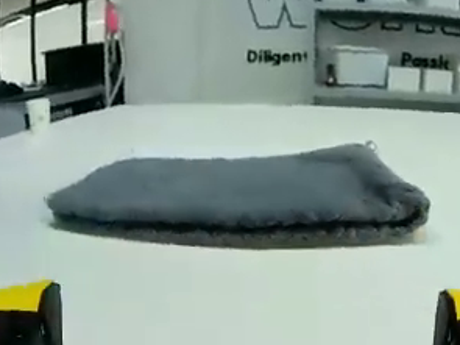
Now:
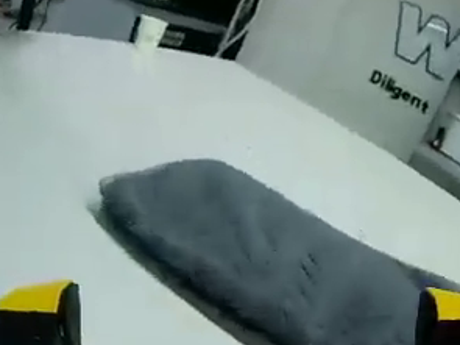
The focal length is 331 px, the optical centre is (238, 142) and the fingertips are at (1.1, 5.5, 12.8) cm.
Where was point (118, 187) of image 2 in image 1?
[58, 194]
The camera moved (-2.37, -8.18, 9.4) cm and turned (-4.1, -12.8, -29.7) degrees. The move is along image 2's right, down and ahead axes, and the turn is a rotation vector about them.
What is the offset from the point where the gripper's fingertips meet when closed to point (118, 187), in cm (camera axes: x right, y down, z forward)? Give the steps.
Same point in image 1: (58, 194)
Lens distortion: too large to triangulate
Estimated depth ≈ 24.0 cm
Right of the camera ≈ -9.2 cm
Down from the camera ≈ 3.4 cm
From the fingertips = (right, down, depth) − fingertips = (-9.2, 3.4, 24.0) − (1.1, 5.5, 12.8) = (-10.3, -2.1, 11.2) cm
Would closing now pinch that exact spot? no
